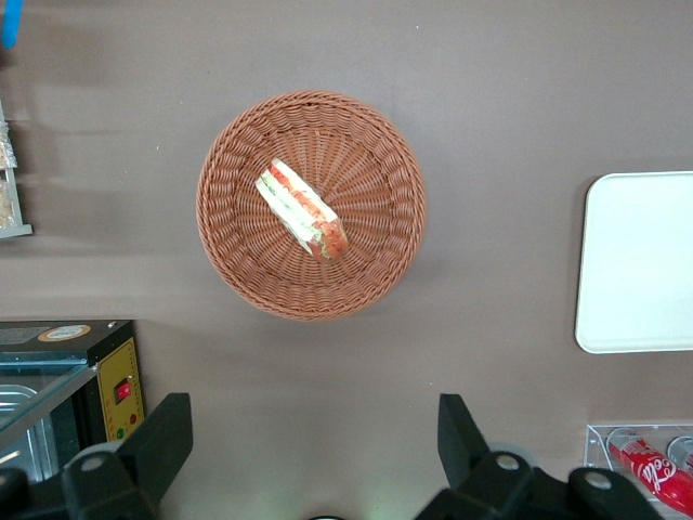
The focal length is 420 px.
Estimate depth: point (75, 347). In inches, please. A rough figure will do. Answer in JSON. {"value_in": 20}
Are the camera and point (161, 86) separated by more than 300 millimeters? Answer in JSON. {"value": true}
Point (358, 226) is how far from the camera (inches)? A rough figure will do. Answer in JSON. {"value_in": 23}
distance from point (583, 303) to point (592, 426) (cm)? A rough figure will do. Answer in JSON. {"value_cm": 21}
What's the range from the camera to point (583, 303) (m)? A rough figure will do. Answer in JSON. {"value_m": 0.62}
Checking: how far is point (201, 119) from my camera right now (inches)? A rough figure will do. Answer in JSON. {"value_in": 22}
